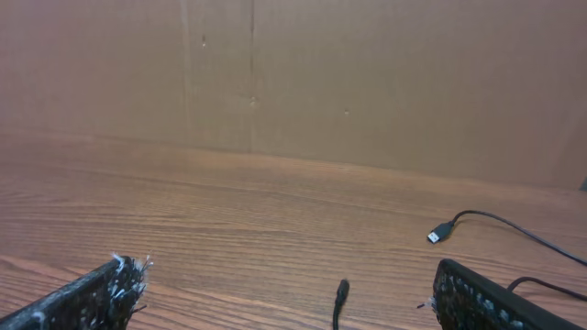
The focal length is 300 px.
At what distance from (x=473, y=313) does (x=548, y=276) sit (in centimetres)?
40.1

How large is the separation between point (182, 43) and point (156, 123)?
0.191 metres

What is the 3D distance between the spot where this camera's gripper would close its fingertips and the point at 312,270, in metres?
0.270

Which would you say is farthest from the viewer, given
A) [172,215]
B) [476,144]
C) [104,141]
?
[104,141]

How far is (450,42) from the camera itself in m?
0.519

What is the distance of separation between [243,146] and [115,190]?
26.5 centimetres

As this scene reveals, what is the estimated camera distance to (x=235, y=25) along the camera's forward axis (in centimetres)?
56.6

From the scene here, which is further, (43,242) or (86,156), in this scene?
(86,156)

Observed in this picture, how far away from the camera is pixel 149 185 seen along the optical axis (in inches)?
20.06

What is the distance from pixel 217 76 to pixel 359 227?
1.344ft

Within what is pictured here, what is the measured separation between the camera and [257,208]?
1.513 feet

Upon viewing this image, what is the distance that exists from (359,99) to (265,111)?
0.191 metres

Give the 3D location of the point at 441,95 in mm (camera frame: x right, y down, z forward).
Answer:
(282, -127, 555)

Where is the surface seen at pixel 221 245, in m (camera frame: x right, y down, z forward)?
(-0.089, 0.105, 0.382)

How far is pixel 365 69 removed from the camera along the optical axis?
55.9 cm

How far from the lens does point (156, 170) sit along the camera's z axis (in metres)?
0.557

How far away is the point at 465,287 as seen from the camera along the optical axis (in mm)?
79

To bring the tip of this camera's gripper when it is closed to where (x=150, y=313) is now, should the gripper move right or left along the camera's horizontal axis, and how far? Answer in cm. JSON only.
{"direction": "left", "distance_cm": 13.6}

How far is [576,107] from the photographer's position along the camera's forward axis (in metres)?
0.528

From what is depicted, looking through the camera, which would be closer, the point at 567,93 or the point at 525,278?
the point at 525,278

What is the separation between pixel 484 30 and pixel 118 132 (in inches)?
30.65

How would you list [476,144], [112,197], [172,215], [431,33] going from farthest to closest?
1. [476,144]
2. [431,33]
3. [112,197]
4. [172,215]

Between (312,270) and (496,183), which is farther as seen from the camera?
(496,183)

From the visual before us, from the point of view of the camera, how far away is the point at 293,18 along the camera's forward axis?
1.791 feet

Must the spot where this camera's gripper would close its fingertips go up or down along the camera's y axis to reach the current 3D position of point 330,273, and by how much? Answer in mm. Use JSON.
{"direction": "down", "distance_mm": 94}

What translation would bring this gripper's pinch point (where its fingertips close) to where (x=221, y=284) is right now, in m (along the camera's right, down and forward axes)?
(-0.075, 0.097, 0.228)

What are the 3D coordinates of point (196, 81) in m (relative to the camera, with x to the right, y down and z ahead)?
(-0.197, -0.172, 0.621)
